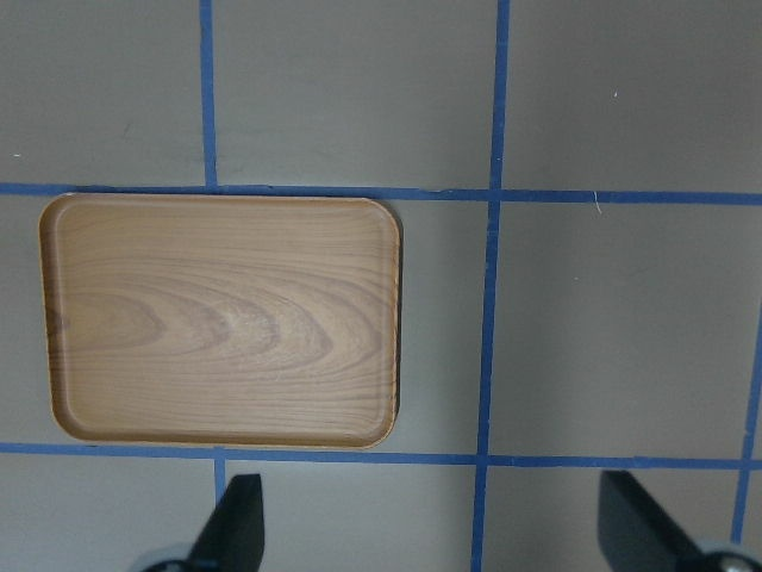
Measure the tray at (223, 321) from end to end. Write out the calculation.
Actual span ≈ 31.2 cm
Edges: (46, 317), (397, 323)
Span in pixels = √((397 - 46)² + (323 - 317)²) = 351 px
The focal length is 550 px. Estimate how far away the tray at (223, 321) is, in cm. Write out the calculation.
Depth = focal length × actual span / span in pixels = 550 × 31.2 / 351 = 48.9 cm
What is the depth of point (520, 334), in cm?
48.9
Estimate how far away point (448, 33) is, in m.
0.452
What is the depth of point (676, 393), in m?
0.495
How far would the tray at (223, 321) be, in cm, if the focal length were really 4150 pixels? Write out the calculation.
Depth = focal length × actual span / span in pixels = 4150 × 31.2 / 351 = 368.9 cm
